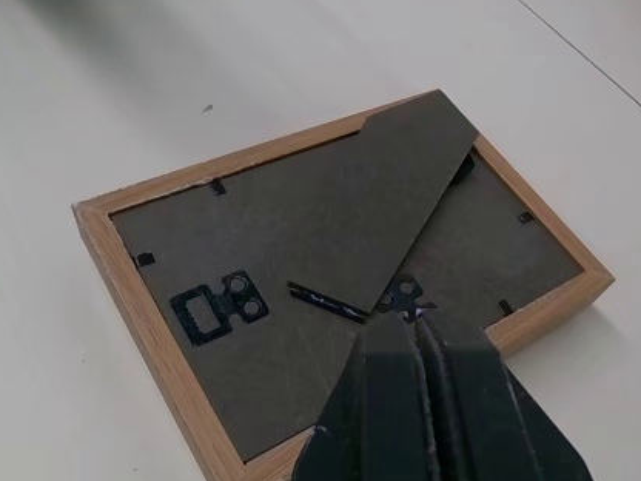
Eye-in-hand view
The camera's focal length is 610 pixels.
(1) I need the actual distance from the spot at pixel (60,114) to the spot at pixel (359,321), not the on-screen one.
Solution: 162 millimeters
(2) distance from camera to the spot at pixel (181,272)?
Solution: 202 millimeters
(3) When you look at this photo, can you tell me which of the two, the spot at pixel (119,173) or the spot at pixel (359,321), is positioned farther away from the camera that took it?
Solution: The spot at pixel (119,173)
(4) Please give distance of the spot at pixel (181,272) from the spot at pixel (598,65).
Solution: 289 millimeters
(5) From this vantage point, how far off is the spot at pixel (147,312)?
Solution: 192 millimeters
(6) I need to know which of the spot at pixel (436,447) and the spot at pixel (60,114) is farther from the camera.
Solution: The spot at pixel (60,114)
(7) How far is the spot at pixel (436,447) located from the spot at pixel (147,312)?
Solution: 144 millimeters
